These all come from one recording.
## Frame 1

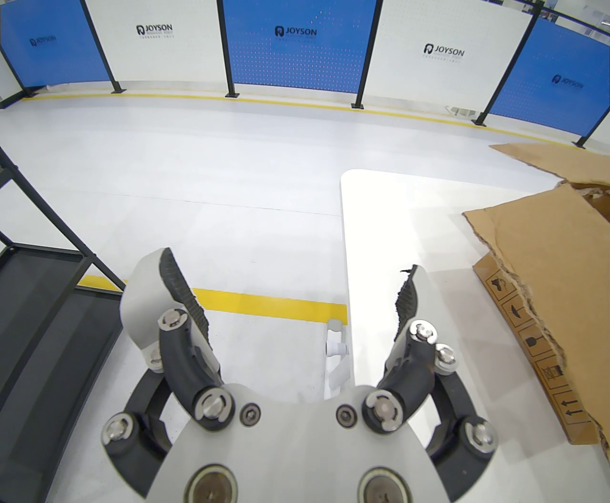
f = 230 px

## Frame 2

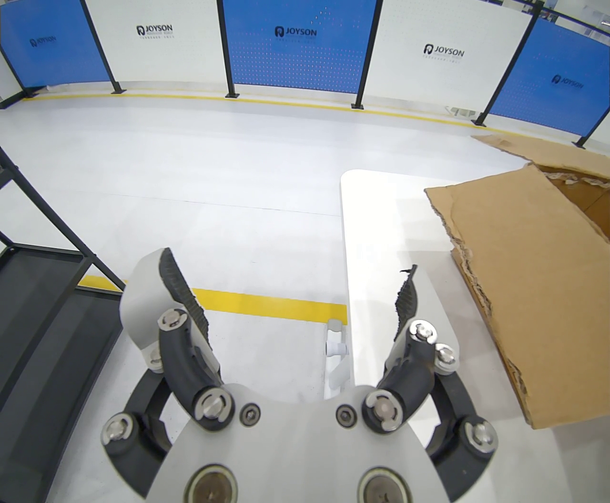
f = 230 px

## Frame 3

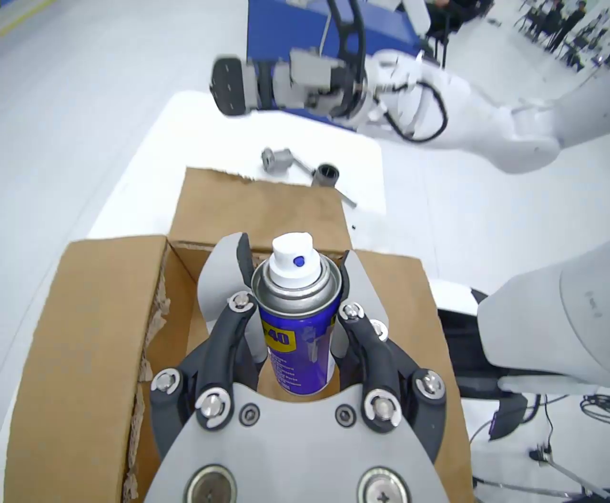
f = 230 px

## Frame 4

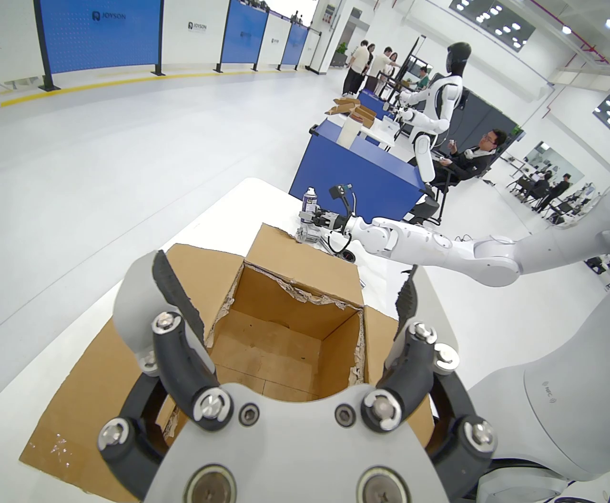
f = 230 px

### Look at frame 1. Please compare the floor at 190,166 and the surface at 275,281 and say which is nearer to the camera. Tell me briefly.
It looks like the surface at 275,281 is nearer.

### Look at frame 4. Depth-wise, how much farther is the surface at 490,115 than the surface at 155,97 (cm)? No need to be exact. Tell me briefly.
Close to 192 cm.

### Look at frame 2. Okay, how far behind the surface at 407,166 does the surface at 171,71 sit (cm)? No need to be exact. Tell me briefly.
52 cm farther.

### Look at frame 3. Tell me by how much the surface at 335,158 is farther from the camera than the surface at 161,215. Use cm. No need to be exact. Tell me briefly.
The surface at 335,158 sits 16 cm further back.

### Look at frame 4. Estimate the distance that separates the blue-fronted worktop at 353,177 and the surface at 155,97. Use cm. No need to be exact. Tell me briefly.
261 cm

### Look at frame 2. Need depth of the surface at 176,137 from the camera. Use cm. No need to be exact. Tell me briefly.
Depth: 182 cm.

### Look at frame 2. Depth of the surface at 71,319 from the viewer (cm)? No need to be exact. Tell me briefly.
Maybe 88 cm.

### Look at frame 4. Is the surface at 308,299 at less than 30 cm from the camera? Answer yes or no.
No

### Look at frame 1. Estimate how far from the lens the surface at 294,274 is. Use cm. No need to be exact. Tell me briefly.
The camera is 112 cm from the surface at 294,274.

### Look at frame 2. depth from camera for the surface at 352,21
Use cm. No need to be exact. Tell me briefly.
That's 190 cm.

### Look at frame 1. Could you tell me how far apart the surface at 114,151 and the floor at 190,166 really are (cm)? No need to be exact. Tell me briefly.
Somewhere around 66 cm.

